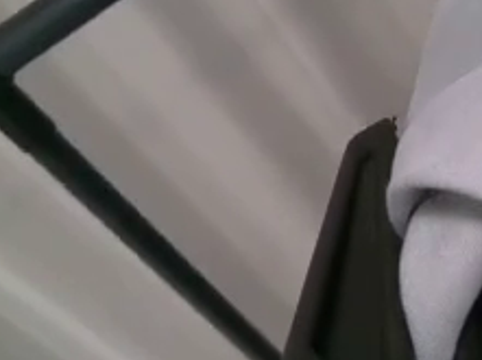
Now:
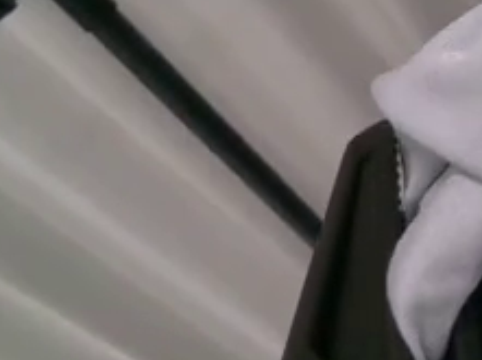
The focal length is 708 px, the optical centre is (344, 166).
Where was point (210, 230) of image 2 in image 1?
[142, 305]
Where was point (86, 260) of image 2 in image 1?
[10, 336]
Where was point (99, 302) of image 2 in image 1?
out of view
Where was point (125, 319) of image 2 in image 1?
out of view
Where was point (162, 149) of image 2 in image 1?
[96, 224]
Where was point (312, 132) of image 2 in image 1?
[249, 208]
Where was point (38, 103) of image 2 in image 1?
out of view
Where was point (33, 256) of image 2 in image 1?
out of view
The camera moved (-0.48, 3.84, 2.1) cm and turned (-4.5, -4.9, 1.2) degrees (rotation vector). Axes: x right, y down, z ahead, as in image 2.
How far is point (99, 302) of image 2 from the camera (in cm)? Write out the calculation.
Match in image 1: out of view, so can't triangulate
Estimated depth ≈ 130.5 cm
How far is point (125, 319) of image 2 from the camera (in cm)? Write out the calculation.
Match in image 1: out of view, so can't triangulate
Estimated depth ≈ 134.5 cm
